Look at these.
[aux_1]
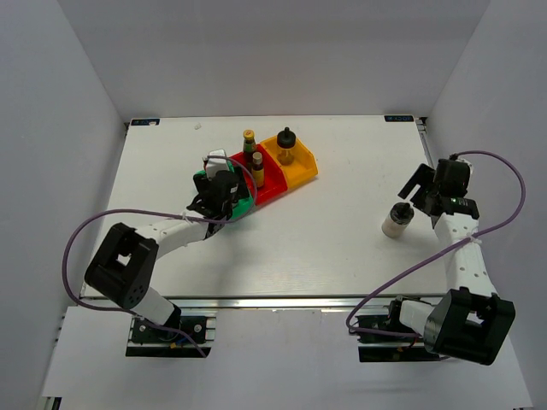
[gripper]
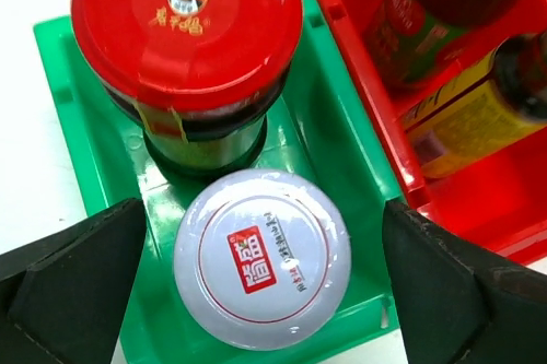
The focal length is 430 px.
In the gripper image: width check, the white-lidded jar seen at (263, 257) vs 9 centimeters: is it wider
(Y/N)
N

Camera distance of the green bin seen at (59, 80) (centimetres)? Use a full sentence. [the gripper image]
The green bin seen at (59, 80) is at a depth of 17.0 centimeters.

